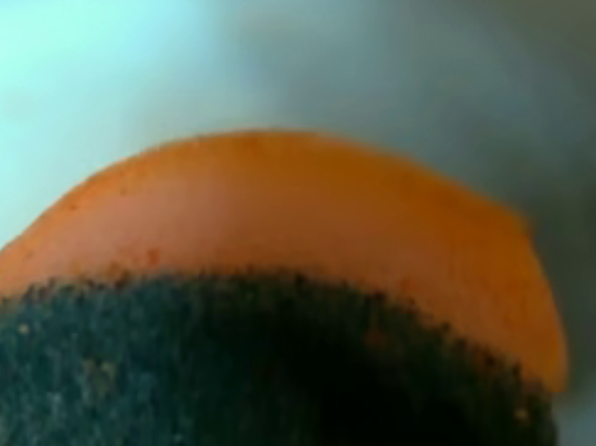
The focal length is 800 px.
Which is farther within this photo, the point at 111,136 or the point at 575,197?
the point at 575,197

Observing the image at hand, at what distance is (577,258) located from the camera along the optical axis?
0.402ft

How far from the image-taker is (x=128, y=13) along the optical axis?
92 millimetres

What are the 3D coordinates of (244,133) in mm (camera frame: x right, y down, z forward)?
(-7, -11, 99)

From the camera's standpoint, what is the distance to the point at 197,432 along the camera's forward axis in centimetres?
6.5

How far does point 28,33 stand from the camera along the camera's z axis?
3.50 inches

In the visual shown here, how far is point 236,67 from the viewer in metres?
0.097

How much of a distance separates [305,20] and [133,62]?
0.85 inches

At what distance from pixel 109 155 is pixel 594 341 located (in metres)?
0.081

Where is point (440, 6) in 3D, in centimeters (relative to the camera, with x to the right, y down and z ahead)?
(1.8, -2.8, 10.2)

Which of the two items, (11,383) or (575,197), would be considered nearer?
(11,383)

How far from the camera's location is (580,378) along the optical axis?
0.421ft

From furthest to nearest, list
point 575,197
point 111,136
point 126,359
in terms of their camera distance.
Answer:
point 575,197
point 111,136
point 126,359

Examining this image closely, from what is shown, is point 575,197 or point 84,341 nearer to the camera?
point 84,341

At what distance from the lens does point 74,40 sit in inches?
3.58

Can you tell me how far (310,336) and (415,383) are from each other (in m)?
0.010

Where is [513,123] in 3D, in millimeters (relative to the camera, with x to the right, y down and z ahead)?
(29, -14, 111)

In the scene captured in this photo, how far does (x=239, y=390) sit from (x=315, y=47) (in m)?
0.050

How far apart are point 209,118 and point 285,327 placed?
4.0cm

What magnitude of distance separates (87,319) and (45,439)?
0.012 meters

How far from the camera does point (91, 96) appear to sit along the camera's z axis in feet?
0.306

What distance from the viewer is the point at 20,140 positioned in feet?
0.303

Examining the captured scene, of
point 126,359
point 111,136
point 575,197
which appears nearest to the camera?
point 126,359
